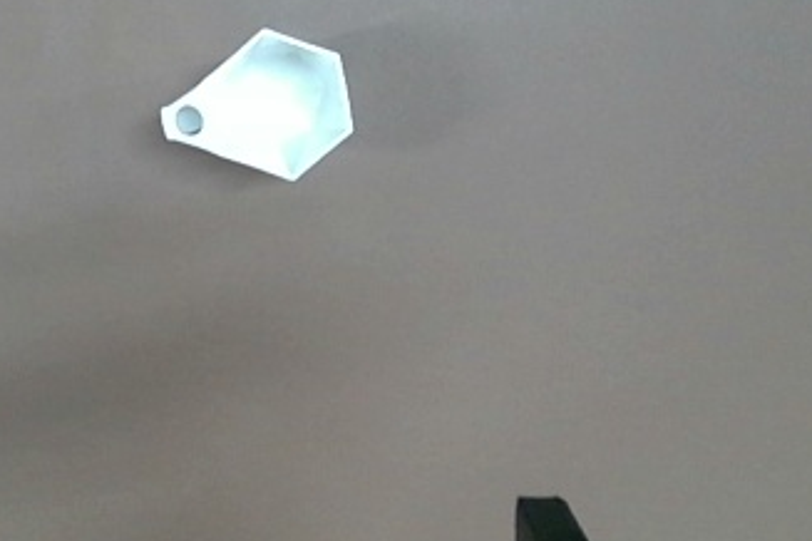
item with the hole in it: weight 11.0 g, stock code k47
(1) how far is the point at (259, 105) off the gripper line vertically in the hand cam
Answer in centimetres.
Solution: 4.8 centimetres up
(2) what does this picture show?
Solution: a pale, angular dish-like object with a hole at its narrow end sits on a plain greyish-brown surface, with a bit of something black at the bottom edge.
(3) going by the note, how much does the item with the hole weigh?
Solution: 11.0 g
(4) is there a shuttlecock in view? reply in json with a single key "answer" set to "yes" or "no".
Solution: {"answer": "no"}
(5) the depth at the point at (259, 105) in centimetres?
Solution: 58.8 centimetres
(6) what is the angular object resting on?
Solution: it's on a plain greyish-brown surface.
